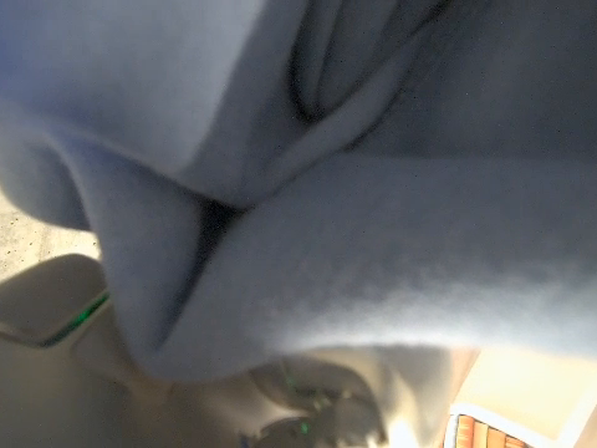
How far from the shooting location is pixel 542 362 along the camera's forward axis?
409mm

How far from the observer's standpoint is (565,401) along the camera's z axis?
0.411 meters

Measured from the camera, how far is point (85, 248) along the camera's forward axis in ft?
1.331

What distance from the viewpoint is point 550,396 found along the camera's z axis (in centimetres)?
41.4

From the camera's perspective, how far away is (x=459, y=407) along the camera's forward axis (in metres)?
0.431

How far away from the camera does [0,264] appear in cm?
29.7

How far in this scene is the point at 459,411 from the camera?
43.2 centimetres

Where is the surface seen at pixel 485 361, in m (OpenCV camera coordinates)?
(0.248, 0.174, 0.416)

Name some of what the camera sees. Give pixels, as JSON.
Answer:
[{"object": "hoodie", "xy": [386, 212]}]

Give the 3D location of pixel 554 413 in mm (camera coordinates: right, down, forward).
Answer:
(329, 231, 415)

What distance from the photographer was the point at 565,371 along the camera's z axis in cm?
40.7
